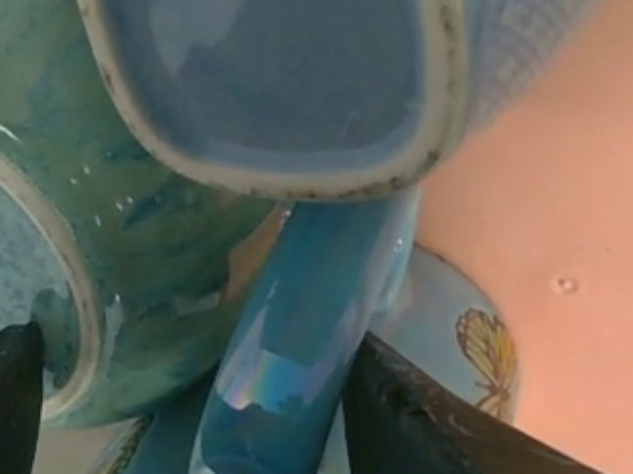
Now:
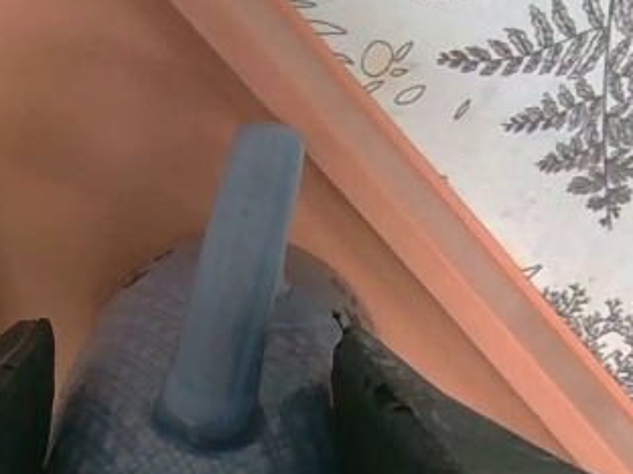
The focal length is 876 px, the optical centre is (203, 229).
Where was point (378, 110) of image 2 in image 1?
out of view
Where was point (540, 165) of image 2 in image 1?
out of view
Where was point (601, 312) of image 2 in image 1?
out of view
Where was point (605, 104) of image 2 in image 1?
out of view
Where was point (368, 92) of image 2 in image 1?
out of view
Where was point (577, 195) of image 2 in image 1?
out of view
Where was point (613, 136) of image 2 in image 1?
out of view
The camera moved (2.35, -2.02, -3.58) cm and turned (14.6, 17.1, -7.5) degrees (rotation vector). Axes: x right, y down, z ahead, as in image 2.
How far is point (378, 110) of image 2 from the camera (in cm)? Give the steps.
Same point in image 1: out of view, so can't triangulate
Depth by eye ≈ 19.9 cm
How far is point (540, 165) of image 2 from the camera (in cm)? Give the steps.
Same point in image 1: out of view, so can't triangulate
Depth by eye ≈ 19.6 cm
